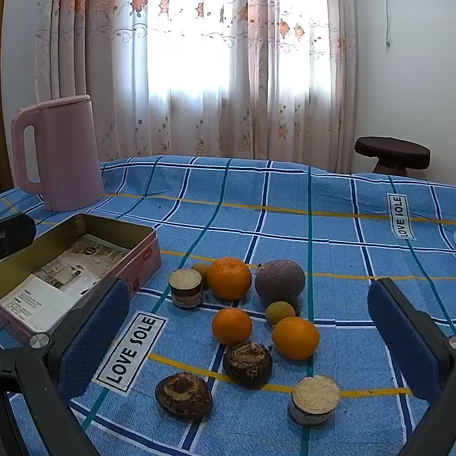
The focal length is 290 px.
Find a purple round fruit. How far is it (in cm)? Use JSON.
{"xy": [280, 282], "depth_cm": 26.5}
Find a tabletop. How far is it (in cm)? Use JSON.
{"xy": [338, 196], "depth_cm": 47.3}
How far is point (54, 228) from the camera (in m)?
0.333
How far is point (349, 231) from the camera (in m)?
0.422
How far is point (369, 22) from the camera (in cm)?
212.5
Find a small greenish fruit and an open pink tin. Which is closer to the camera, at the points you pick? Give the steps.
Small greenish fruit: at (280, 312), depth: about 25.0 cm
Open pink tin: at (145, 253), depth: about 31.3 cm
Comparison: 25.0 < 31.3
Closer: small greenish fruit
